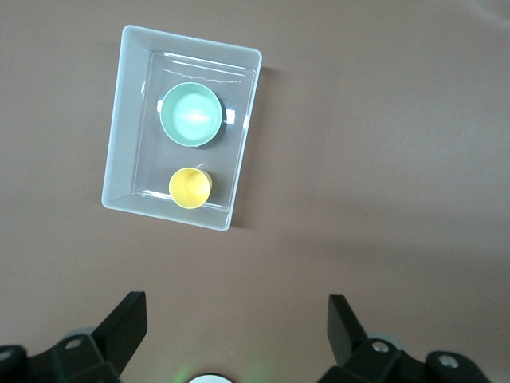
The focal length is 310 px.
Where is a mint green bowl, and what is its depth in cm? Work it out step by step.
Pixel: (192, 113)
Edges: (160, 114), (221, 114)
Size in the image = 221 - 160 = 61 px
Real size ≈ 12.2 cm
Distance = focal length · real size / size in the image = 310 · 12.2 / 61 = 62.0 cm
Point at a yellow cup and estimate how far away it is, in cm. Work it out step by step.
Pixel: (190, 183)
Edges: (190, 167), (190, 208)
Size in the image = 208 - 167 = 41 px
Real size ≈ 7.7 cm
Distance = focal length · real size / size in the image = 310 · 7.7 / 41 = 58.2 cm
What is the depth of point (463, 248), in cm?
66.2
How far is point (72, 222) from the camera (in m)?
0.675
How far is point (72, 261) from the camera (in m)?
0.688
